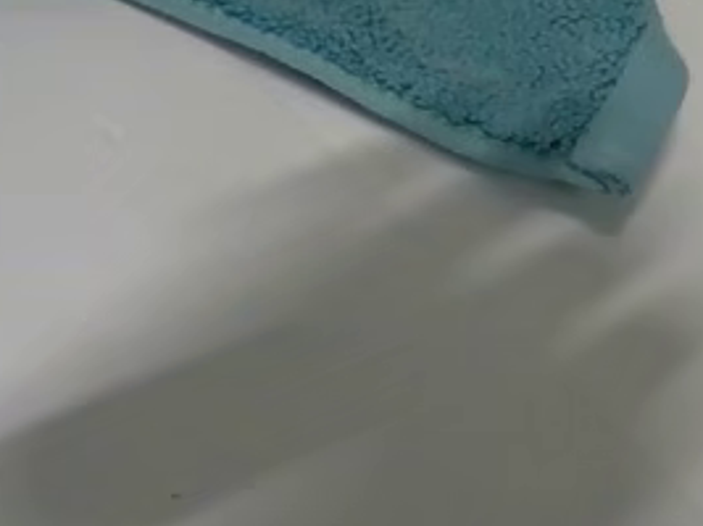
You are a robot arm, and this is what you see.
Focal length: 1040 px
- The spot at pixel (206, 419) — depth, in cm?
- 16.7 cm
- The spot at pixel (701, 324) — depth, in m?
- 0.211 m
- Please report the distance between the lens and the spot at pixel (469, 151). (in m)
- 0.225 m
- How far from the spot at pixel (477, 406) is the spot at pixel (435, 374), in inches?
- 0.4 in
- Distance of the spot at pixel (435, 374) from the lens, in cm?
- 18.3 cm
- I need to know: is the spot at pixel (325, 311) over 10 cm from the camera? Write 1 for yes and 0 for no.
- 1
